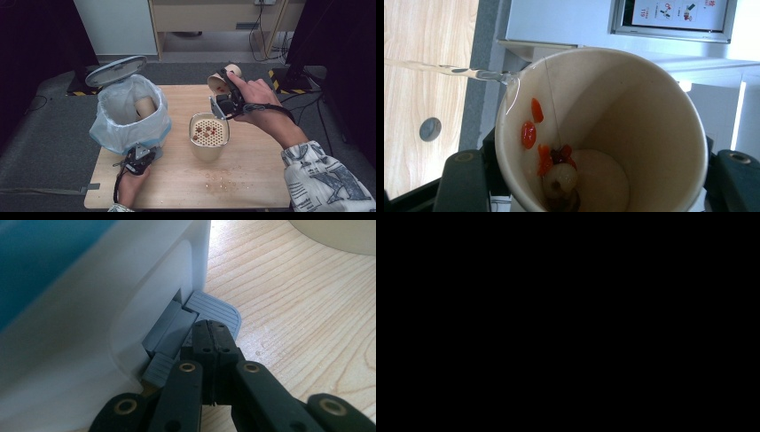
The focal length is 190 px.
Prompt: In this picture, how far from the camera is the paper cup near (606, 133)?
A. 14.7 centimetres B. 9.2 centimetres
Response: A.

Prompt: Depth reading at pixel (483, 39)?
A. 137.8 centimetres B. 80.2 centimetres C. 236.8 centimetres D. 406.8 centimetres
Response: A.

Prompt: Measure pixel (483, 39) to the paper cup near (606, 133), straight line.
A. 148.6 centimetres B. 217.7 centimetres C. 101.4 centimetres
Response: A.

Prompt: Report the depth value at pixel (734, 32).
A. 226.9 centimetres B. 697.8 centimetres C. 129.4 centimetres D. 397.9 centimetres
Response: C.

